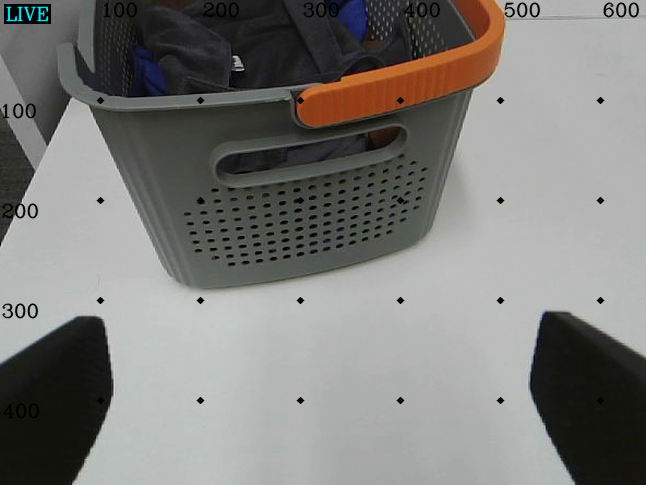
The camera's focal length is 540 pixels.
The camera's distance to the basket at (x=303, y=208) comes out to three hundred sixty millimetres.
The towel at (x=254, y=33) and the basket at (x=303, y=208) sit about two hundred seventy-three millimetres from each other.
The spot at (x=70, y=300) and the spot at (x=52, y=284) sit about twenty-four millimetres from each other.
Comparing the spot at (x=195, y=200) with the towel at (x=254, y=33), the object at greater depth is the towel at (x=254, y=33).
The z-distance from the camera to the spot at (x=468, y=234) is four hundred sixty-three millimetres.
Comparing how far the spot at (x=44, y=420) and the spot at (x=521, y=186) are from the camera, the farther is the spot at (x=521, y=186).
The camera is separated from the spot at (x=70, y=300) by four hundred twenty-six millimetres.
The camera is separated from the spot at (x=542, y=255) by four hundred forty-eight millimetres.
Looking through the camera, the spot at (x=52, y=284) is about four hundred thirty-five millimetres away.
